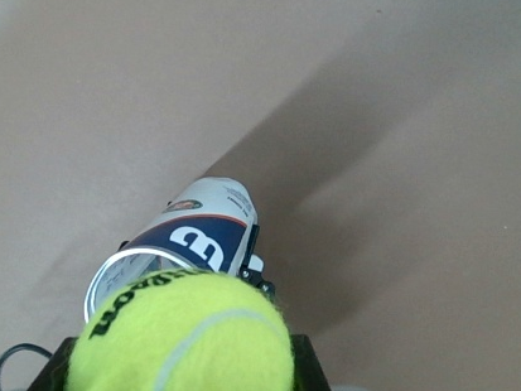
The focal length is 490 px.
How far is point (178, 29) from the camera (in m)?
0.414
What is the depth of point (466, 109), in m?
0.388
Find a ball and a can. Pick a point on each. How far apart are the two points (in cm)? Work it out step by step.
Ball: at (181, 384), depth ≈ 12.1 cm
Can: at (206, 231), depth ≈ 28.7 cm
Offset in the image plane ≈ 2.0 cm
Depth offset = 28.7 - 12.1 = 16.6 cm
Distance = sqrt(offset in the image plane^2 + depth offset^2) = sqrt(2.0^2 + 16.6^2) = 16.7 cm
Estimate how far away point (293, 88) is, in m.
0.410
